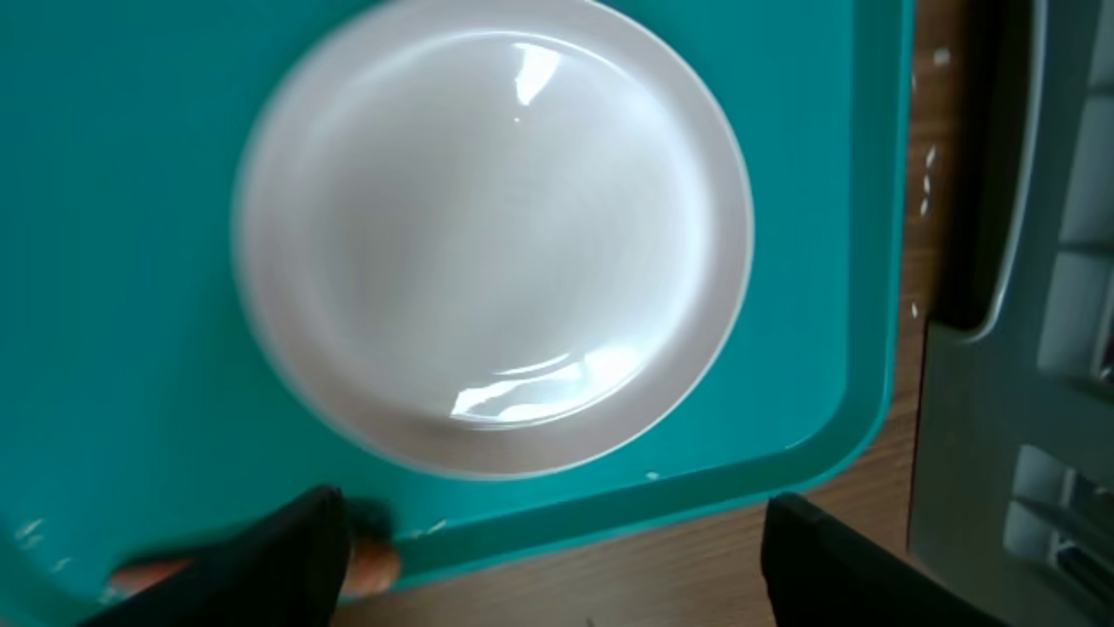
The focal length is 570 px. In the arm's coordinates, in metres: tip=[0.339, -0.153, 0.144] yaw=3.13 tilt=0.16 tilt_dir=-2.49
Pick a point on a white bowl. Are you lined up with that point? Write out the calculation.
White bowl: pixel (496, 232)
Going straight down, the gripper lands at: (510, 273)
Error right in the image ≈ -0.005 m
Error up in the image ≈ 0.017 m
Image right, in the arm's axes = (cos(yaw), sin(yaw)) = (cos(3.13), sin(3.13)) = (-1.000, 0.012)
Image up, in the arm's axes = (-sin(yaw), cos(yaw)) = (-0.012, -1.000)
Move = error right * image right + error up * image up = -0.005 * (-1.000, 0.012) + 0.017 * (-0.012, -1.000) = (0.005, -0.017) m
New position = tip + move = (0.339, -0.153) + (0.005, -0.017) = (0.344, -0.170) m
Distance to move = sqrt(0.005^2 + (-0.017)^2) = 0.018 m
Lined up (within 0.02 m)? 0.018 < 0.02, so yes
